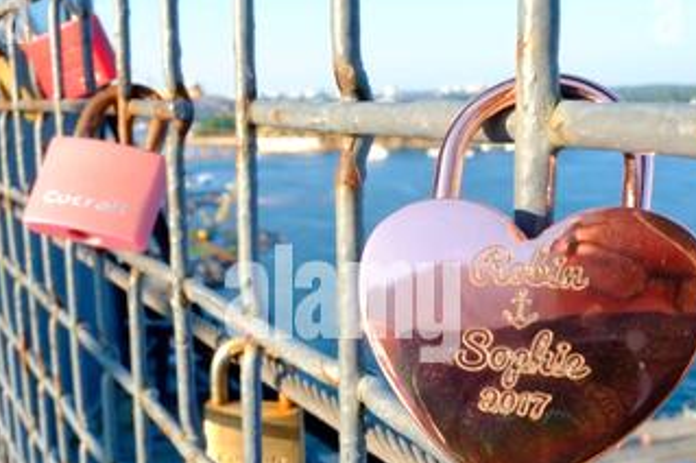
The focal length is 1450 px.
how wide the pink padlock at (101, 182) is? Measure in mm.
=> about 41 mm
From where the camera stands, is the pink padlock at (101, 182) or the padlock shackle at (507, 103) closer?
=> the padlock shackle
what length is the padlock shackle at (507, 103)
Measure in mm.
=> about 41 mm
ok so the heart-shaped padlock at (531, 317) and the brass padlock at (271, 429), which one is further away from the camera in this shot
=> the brass padlock
